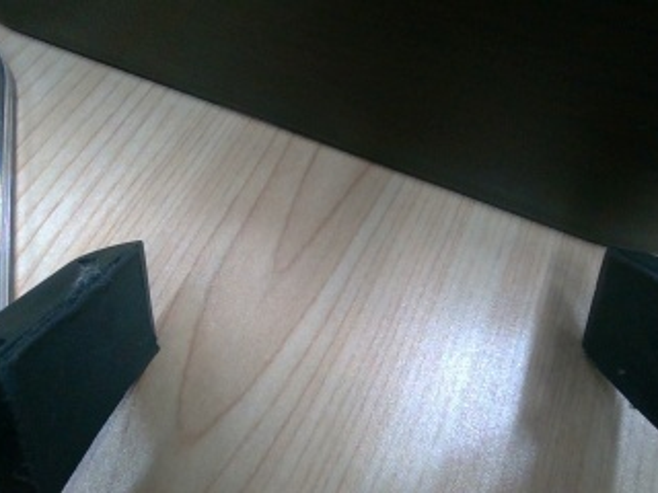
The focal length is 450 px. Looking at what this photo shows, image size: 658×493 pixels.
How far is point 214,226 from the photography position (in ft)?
0.35

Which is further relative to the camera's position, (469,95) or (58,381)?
(469,95)

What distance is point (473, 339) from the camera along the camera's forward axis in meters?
0.10

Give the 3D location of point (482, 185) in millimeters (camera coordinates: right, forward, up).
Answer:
(35, 103, 14)

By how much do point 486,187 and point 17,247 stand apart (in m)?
0.11

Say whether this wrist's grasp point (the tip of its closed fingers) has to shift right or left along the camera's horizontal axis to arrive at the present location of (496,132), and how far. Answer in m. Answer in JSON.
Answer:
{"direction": "right", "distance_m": 0.024}

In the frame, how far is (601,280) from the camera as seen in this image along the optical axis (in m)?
0.08

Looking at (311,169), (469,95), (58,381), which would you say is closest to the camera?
(58,381)

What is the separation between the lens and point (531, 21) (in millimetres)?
67

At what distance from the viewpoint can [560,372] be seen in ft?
0.30

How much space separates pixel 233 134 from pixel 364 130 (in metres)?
0.04

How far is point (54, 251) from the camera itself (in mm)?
103

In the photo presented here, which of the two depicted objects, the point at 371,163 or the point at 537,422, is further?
the point at 371,163

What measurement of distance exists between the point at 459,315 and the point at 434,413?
2.2cm

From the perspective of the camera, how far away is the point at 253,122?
0.390 feet

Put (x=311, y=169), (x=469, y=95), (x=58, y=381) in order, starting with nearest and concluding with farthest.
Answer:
1. (x=58, y=381)
2. (x=469, y=95)
3. (x=311, y=169)

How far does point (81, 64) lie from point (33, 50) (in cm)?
1.7

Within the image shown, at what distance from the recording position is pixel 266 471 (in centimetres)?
8.4

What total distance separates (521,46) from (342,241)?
5.3 centimetres

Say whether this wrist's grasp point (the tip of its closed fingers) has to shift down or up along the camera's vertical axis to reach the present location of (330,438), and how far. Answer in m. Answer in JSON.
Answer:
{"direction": "down", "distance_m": 0.030}

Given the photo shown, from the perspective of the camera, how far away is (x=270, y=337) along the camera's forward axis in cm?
9.5

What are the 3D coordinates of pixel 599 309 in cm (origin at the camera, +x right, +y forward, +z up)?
(4.9, 8.0, -1.1)

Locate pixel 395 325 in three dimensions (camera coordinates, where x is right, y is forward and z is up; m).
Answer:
(0.014, 0.096, -0.017)

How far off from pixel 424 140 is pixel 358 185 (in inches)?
0.81

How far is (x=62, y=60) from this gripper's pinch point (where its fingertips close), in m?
0.11

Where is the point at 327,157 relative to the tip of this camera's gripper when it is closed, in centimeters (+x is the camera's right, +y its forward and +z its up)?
(-0.9, 0.1, 3.0)

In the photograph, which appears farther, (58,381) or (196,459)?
(196,459)
